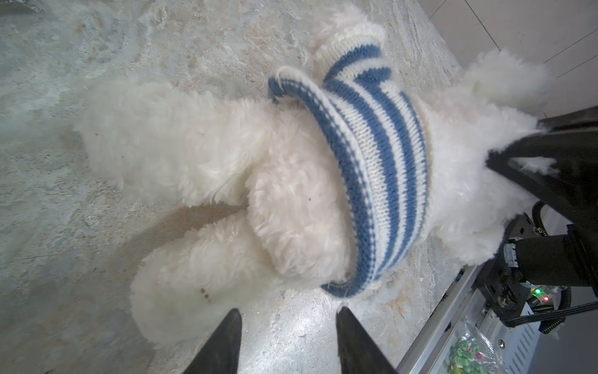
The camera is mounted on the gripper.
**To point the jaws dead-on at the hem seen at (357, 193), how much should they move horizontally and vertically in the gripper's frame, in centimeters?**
3 to the right, 5 up

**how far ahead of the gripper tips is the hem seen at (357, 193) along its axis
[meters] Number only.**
0.02

